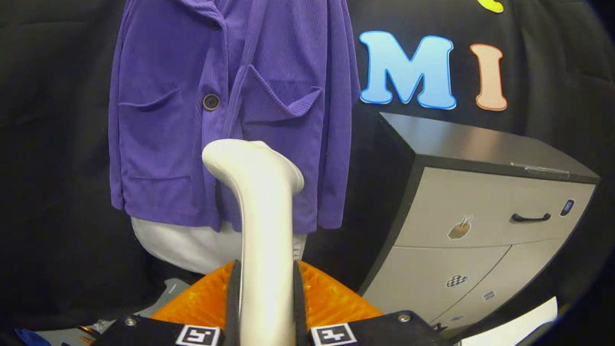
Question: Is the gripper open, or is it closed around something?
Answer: It is closed around something, with its fingers kept apart by the object between them.

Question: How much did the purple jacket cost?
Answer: The photo can't show what the jacket cost, so I can't tell.

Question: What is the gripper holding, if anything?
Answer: a white, curved-top handheld object, likely a garment steamer

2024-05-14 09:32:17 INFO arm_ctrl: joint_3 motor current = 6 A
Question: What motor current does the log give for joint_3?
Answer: 6 A

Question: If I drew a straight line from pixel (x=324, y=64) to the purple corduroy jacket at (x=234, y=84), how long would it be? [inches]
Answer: 4.7 in

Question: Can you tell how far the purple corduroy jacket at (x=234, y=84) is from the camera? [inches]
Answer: 11.2 in

